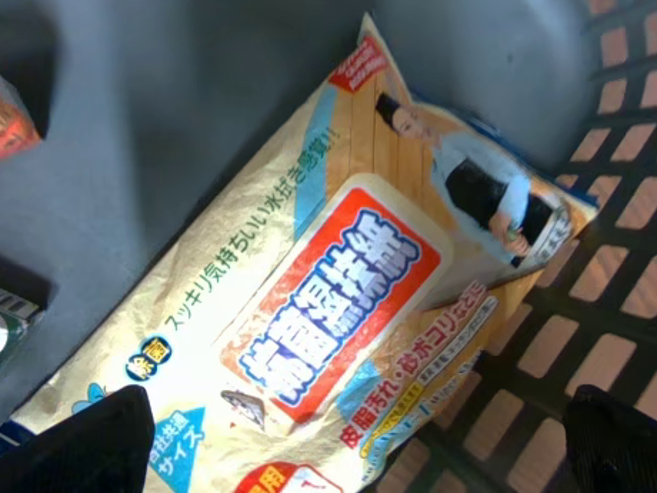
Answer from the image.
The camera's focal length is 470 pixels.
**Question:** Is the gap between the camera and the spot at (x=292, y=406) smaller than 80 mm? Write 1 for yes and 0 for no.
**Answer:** 0

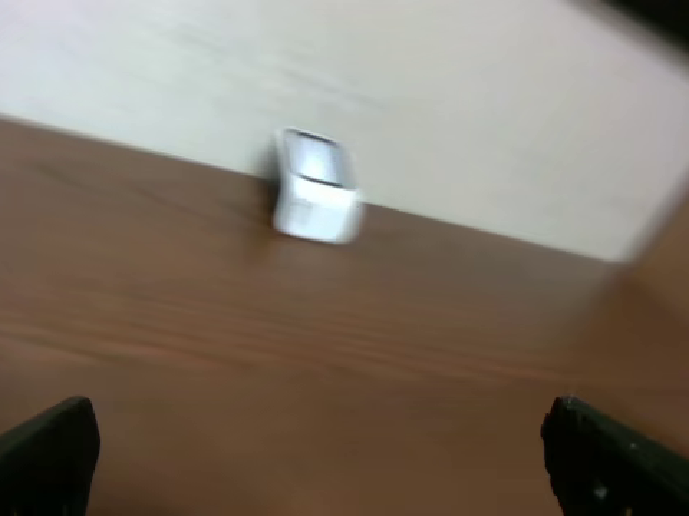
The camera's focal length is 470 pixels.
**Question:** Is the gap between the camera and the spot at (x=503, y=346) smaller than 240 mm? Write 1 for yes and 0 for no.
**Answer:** 0

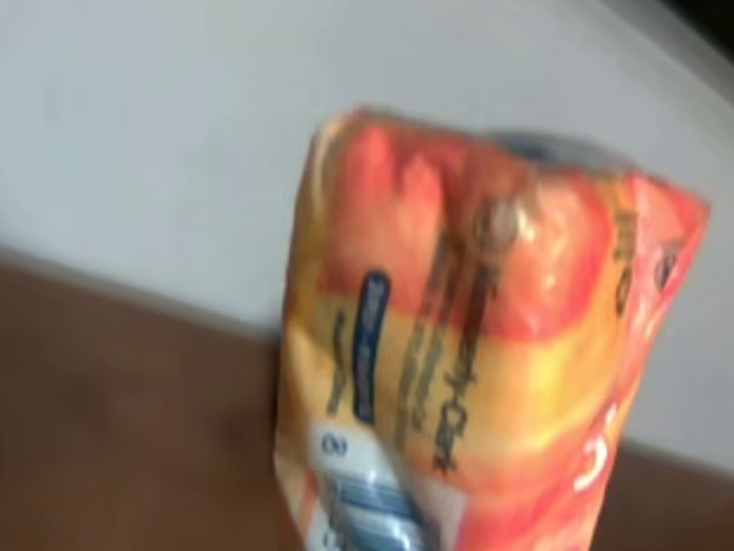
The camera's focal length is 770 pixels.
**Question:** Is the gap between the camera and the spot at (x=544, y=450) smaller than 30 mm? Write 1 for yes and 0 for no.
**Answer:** 0

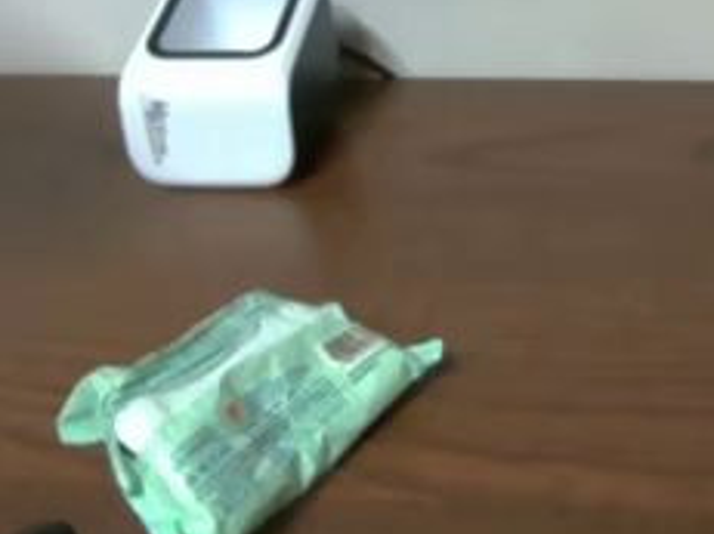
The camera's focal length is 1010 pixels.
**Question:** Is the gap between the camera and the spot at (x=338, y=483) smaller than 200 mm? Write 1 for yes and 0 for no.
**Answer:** 0

